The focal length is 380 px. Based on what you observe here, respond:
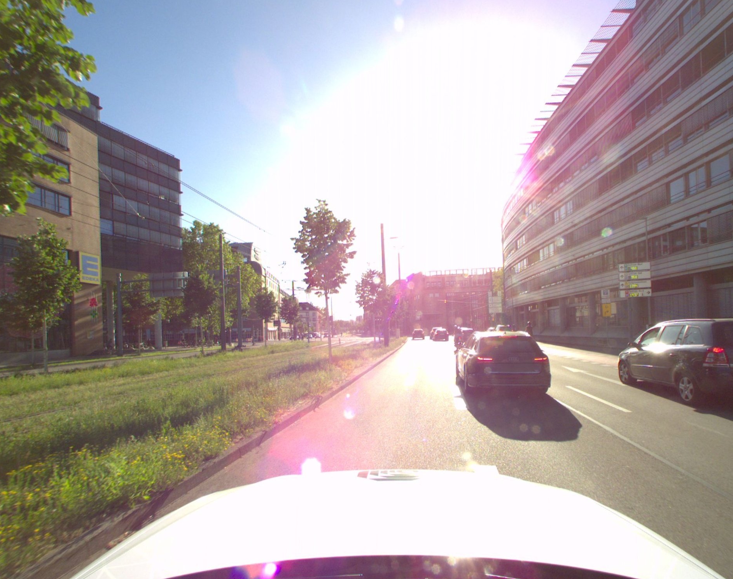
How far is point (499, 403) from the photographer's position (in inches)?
291

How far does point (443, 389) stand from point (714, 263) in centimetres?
2187

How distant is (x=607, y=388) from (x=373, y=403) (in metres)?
5.84

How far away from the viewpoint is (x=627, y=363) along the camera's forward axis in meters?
9.29

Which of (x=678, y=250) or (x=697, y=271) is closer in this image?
(x=697, y=271)

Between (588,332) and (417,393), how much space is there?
1309 inches

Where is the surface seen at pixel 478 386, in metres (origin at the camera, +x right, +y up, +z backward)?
(2.34, -1.99, -7.58)

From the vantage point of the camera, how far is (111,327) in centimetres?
5502

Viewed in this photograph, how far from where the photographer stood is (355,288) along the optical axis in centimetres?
2601

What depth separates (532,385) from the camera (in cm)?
723

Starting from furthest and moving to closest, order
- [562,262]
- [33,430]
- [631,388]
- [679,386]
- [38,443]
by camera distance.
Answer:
1. [562,262]
2. [631,388]
3. [679,386]
4. [33,430]
5. [38,443]

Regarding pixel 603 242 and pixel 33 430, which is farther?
pixel 603 242

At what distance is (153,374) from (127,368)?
74.2 inches

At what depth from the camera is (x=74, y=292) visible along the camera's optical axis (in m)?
17.3

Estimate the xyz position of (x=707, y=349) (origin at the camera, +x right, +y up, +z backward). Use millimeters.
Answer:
(5983, -1045, -6255)

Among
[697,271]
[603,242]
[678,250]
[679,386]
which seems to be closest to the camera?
[679,386]

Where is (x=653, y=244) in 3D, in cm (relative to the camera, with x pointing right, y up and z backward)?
(2014, 308, -2590)

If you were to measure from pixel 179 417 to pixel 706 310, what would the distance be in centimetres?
2872

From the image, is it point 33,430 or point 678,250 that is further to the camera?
point 678,250

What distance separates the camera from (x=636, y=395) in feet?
25.5

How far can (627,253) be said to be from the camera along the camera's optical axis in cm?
2889

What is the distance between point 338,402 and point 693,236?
30187 millimetres

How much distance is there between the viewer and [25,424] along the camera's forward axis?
756 centimetres
